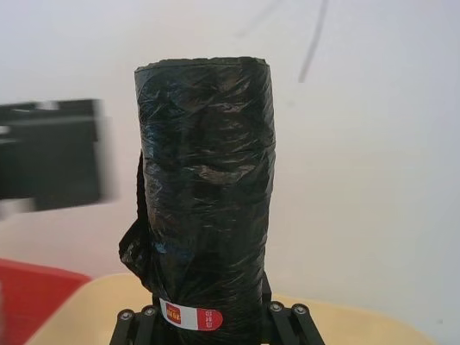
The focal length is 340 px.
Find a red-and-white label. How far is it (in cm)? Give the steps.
Pixel: (190, 317)
Edge pixels: (161, 311), (221, 324)
Size in pixels = √((221 - 161)² + (324 - 311)²) = 61 px
True size ≈ 2.4 cm
Distance = focal length · true size / size in pixels = 340 · 2.4 / 61 = 13.4 cm
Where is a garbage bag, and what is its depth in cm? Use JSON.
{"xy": [203, 189], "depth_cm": 10.7}
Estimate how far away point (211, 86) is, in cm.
9.5
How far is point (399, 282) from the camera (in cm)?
38.6
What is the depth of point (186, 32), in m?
0.348
